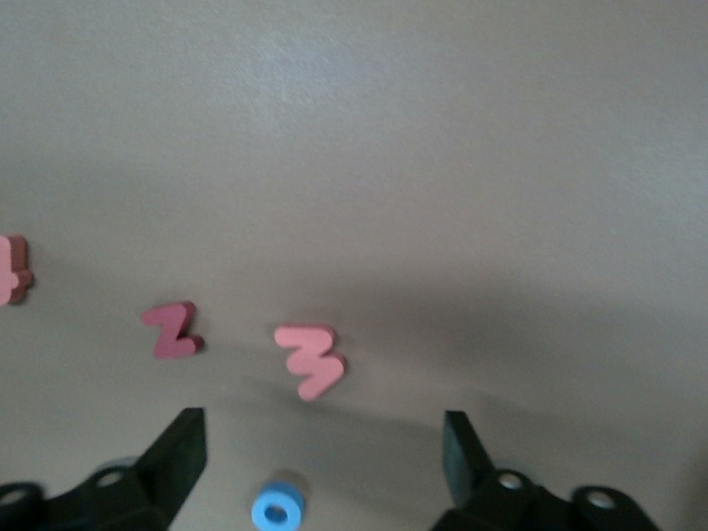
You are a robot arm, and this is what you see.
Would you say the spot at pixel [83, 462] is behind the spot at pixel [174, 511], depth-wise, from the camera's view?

Yes.

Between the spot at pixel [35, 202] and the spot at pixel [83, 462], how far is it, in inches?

5.2 inches.

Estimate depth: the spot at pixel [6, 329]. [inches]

8.2 inches.

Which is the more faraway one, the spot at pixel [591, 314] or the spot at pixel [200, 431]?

The spot at pixel [591, 314].

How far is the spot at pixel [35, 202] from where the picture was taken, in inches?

7.7 inches.

